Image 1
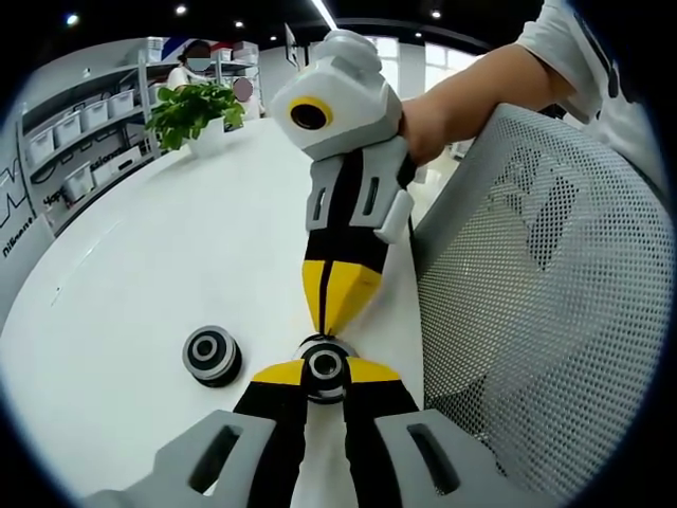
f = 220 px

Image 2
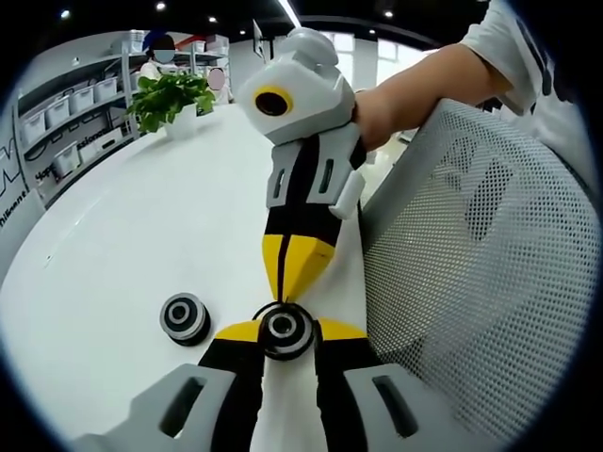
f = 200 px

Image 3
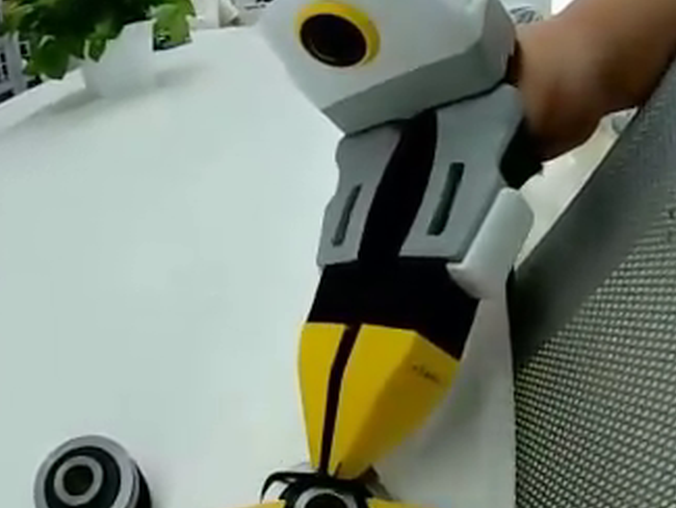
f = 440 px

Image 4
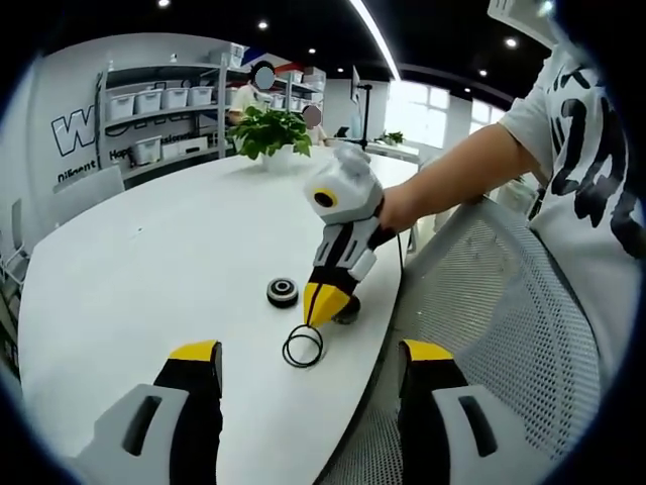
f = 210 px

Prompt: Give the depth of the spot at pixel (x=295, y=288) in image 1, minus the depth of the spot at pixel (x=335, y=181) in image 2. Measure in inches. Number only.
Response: 2.8

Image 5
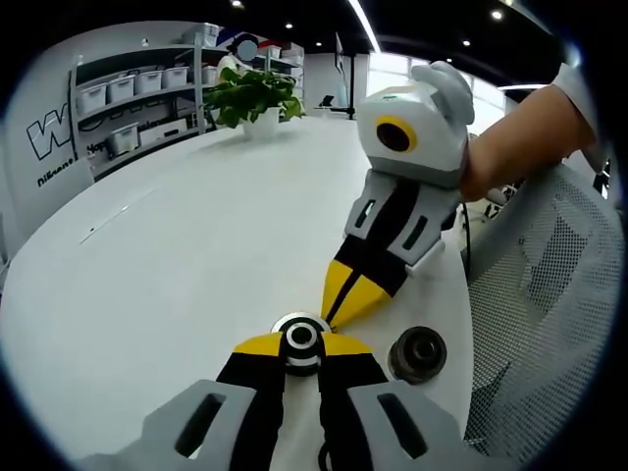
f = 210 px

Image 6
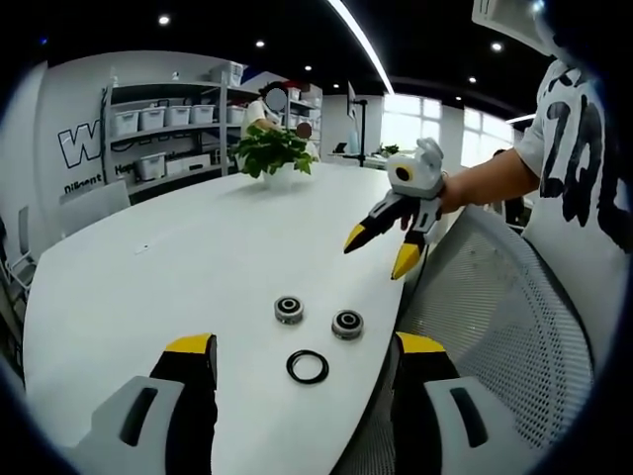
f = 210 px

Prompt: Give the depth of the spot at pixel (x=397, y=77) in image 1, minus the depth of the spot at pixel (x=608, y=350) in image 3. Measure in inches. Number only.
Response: 139.4

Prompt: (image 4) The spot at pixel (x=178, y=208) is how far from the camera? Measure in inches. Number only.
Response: 21.0

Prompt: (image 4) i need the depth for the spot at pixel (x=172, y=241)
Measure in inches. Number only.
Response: 15.2

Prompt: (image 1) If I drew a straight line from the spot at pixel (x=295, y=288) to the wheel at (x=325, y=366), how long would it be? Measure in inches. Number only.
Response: 3.2

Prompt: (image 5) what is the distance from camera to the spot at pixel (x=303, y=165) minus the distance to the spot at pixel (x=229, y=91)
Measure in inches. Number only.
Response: -3.2

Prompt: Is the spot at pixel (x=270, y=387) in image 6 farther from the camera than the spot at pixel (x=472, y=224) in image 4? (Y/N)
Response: N

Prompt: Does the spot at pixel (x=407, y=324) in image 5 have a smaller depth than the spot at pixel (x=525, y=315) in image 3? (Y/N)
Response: Y

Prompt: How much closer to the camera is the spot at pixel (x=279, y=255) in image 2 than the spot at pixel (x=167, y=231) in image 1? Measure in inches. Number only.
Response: 5.5

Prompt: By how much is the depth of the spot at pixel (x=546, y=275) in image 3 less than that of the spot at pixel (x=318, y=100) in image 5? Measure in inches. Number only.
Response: 166.0

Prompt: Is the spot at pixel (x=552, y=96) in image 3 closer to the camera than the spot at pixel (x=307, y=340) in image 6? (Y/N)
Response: Y

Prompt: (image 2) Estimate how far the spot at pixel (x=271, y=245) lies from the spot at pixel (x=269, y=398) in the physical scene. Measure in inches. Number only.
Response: 4.5

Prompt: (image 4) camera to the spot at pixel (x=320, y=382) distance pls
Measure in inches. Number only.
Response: 7.5

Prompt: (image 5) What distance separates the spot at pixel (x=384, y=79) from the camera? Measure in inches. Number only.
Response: 148.9

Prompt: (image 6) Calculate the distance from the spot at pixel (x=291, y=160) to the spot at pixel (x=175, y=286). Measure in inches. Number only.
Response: 28.9

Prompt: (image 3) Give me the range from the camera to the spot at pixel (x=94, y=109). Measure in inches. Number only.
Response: 24.3

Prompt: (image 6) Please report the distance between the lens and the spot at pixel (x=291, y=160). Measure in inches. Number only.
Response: 34.9

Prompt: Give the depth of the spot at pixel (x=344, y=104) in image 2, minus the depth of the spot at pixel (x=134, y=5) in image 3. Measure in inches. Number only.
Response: -18.7

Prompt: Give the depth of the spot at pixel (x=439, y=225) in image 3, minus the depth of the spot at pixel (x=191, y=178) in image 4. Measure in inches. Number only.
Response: -27.5

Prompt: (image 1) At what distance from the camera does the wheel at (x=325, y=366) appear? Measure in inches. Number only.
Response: 5.0

